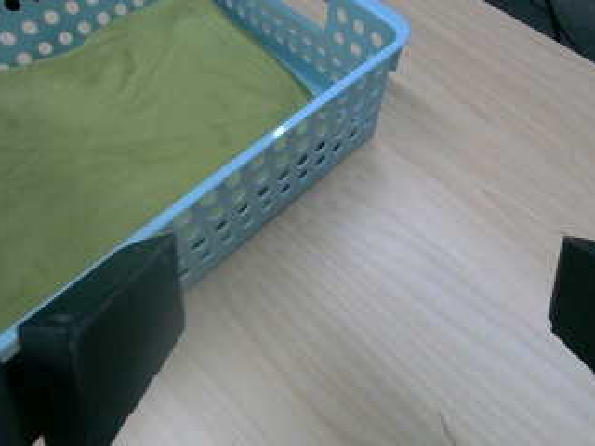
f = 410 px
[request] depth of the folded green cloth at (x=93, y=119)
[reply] 27.5 cm
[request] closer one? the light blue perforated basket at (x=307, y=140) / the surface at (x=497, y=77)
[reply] The light blue perforated basket at (x=307, y=140)
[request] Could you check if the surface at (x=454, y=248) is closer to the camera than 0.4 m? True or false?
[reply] True
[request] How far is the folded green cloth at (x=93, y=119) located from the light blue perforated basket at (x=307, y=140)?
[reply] 15.3 cm
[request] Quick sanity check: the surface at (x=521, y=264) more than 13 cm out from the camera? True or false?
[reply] True
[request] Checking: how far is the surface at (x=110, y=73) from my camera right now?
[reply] 29.2 cm
